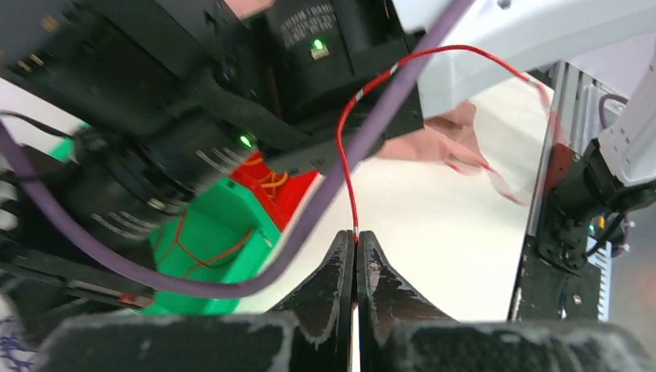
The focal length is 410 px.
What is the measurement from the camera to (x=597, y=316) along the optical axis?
1.562 ft

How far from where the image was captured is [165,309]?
1.186 feet

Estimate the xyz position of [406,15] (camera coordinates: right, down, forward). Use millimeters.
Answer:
(33, -72, 171)

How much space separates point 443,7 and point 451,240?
1.148 ft

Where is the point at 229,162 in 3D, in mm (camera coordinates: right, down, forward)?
(-48, -12, 208)

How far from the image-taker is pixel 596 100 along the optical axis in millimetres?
674

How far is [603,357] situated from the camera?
3.0 centimetres

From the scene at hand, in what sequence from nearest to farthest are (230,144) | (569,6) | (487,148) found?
(569,6) < (230,144) < (487,148)

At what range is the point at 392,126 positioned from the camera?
19.6 centimetres

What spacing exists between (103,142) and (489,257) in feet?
1.376

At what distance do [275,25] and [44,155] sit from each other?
5.62 inches

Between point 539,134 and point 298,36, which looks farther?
point 539,134

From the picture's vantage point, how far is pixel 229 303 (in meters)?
0.347

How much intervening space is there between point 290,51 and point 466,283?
1.187 ft

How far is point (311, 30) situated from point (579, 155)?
54.6cm

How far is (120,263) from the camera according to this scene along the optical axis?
0.681 feet

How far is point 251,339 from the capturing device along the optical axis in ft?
0.108

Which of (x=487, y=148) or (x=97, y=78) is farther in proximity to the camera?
(x=487, y=148)

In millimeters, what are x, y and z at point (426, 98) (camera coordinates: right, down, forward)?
(46, -40, 189)

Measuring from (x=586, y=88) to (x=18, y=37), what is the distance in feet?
2.588

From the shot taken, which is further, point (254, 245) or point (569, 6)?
point (254, 245)

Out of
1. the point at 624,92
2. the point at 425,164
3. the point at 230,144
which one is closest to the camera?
the point at 230,144

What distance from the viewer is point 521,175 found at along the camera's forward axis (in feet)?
1.810
